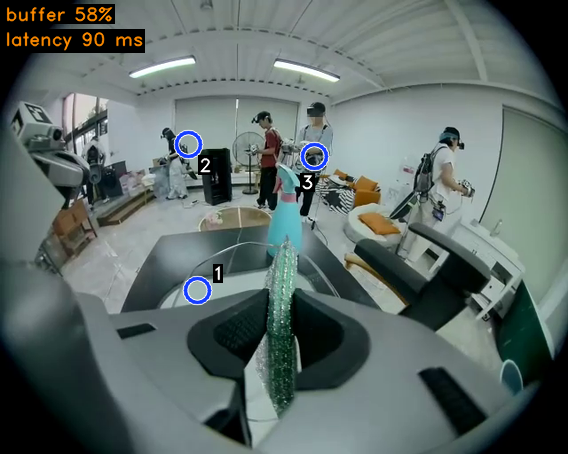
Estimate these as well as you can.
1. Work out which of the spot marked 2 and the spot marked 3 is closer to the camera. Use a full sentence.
From the camera's viewpoint, the closer of the spot marked 2 and the spot marked 3 is the spot marked 3.
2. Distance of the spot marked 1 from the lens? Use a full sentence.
Along the camera's viewing axis, the spot marked 1 is 0.7 ft out.
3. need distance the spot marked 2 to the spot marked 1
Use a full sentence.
distance from the spot marked 2 to the spot marked 1 is roughly 14.1 ft
